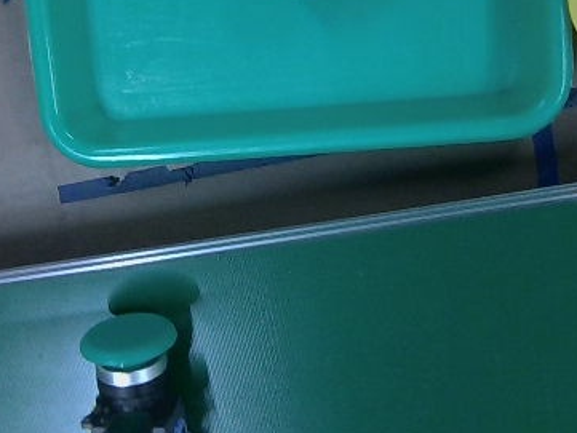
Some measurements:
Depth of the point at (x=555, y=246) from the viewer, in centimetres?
30.6 centimetres
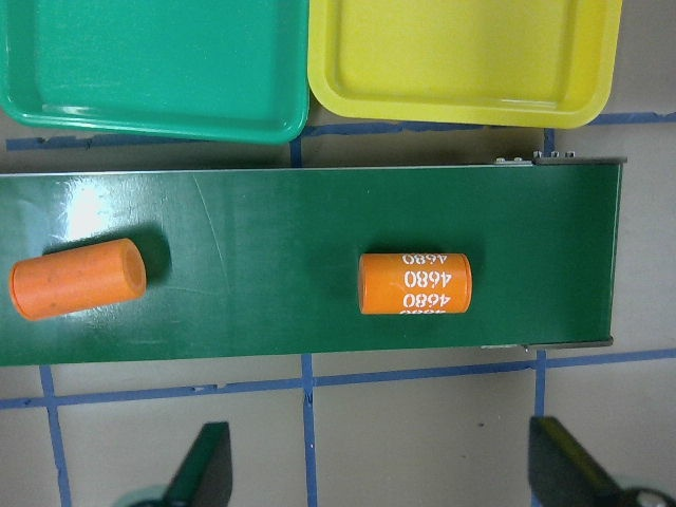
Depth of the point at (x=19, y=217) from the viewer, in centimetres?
37.3 centimetres
